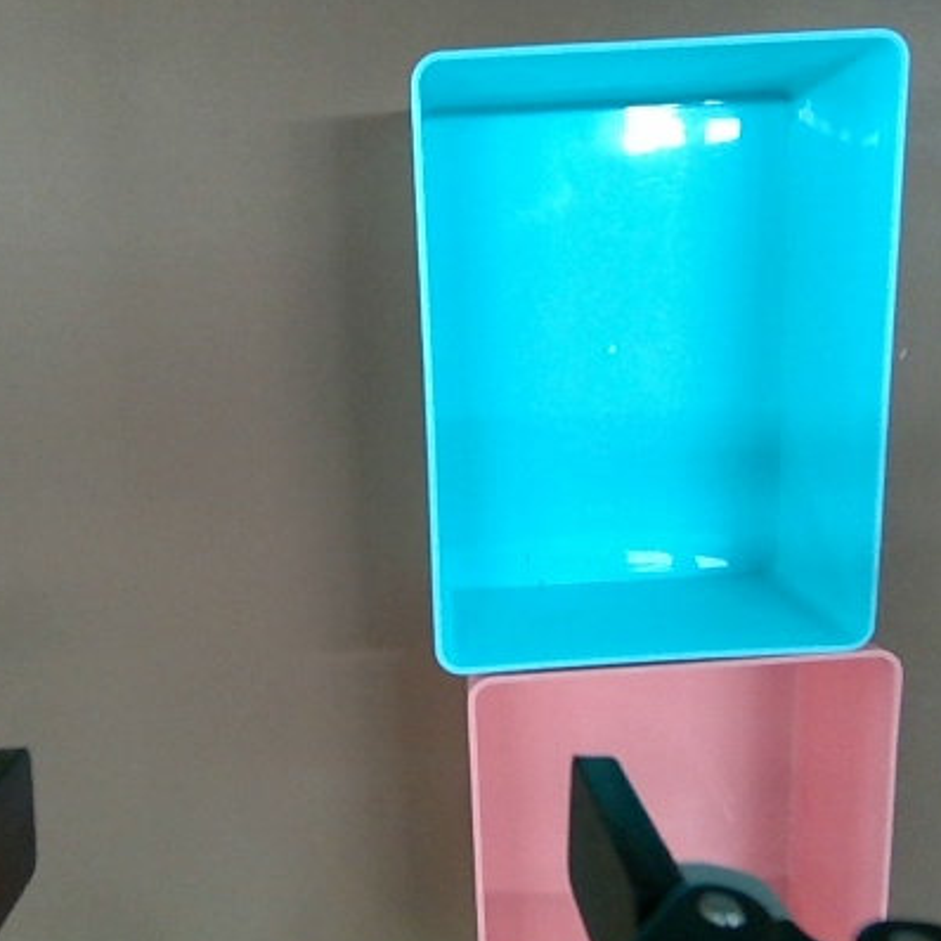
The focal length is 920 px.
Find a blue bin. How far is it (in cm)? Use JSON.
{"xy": [660, 221], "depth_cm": 54.7}
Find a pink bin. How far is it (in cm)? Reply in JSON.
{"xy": [760, 760], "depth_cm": 61.1}
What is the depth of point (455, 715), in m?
0.604
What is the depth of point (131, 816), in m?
0.615
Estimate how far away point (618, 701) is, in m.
0.602
